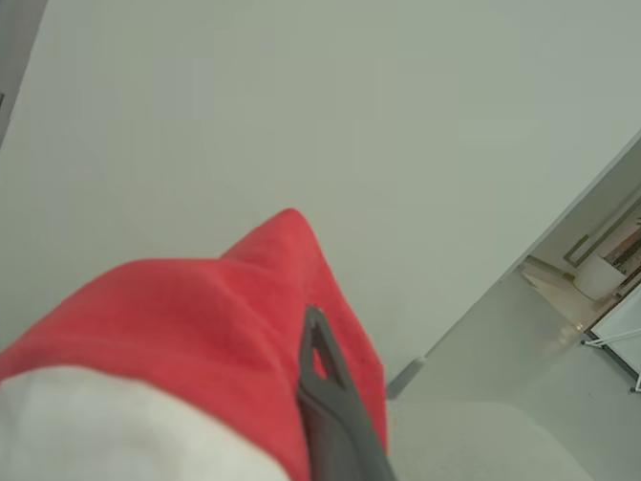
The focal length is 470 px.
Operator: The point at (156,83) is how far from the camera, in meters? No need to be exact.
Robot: It's about 0.49 meters away.
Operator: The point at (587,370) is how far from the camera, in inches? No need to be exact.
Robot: I'd say 121 inches.
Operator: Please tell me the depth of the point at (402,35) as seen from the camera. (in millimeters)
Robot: Close to 590 millimeters.
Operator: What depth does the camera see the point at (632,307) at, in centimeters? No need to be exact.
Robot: I'd say 359 centimeters.
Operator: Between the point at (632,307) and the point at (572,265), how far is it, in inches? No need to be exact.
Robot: Roughly 23 inches.
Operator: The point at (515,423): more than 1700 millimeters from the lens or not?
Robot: no
